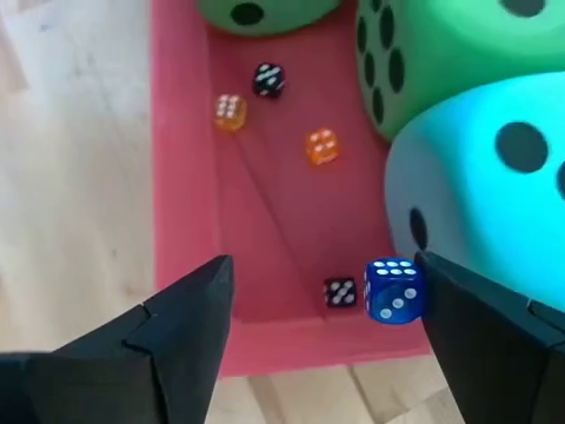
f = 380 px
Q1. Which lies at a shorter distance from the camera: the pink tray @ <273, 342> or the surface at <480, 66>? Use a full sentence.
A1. In the depth comparison of the pink tray @ <273, 342> and the surface at <480, 66>, the closer one is the surface at <480, 66>.

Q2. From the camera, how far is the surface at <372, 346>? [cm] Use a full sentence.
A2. The depth of the surface at <372, 346> is 18.0 centimetres.

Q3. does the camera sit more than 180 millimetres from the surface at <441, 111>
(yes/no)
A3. No

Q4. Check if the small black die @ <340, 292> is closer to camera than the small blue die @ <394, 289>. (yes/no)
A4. No

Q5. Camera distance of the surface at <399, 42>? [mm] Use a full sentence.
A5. Relative to the camera, the surface at <399, 42> sits at a depth of 144 millimetres.

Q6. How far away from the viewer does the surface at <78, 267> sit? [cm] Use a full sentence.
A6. The distance between the lens and the surface at <78, 267> is 19.2 centimetres.

